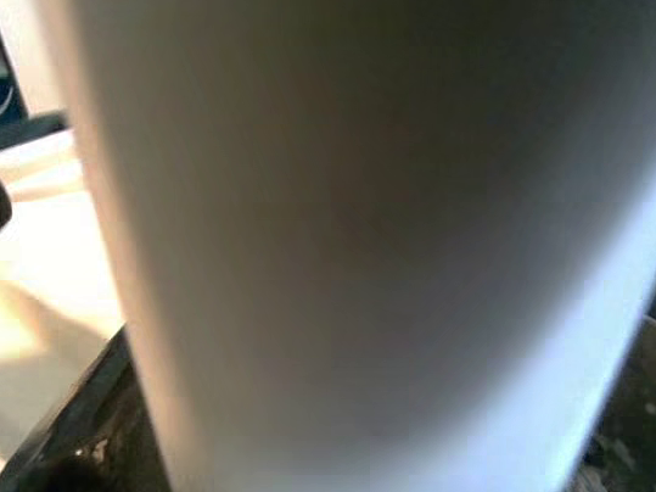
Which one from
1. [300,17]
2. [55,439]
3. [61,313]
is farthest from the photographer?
[61,313]

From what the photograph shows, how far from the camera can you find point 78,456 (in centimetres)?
5.7

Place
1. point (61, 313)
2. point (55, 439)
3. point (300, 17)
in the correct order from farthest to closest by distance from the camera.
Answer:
point (61, 313) > point (55, 439) > point (300, 17)

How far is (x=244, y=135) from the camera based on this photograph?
40mm

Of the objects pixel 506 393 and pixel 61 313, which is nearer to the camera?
pixel 506 393

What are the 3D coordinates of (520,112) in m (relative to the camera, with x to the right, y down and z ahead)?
(0.015, -0.010, 0.039)

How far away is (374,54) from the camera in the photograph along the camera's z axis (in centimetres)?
3.6

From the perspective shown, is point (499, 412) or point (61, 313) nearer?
point (499, 412)

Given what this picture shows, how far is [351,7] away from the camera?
34 millimetres

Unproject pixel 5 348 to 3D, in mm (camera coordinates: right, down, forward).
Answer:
(-135, 43, 205)

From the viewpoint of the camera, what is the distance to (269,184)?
41 mm

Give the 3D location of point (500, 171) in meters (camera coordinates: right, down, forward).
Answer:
(0.014, -0.006, 0.041)

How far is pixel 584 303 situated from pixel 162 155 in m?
0.044

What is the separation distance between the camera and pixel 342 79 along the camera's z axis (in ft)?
0.122

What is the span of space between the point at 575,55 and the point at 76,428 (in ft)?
0.208

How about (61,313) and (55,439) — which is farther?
(61,313)

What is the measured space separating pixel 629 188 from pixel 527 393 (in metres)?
0.024

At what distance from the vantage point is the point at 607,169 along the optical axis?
44 mm

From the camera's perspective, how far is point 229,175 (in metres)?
0.041

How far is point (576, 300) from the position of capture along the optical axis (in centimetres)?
5.1

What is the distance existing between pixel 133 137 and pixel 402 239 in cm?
2.4
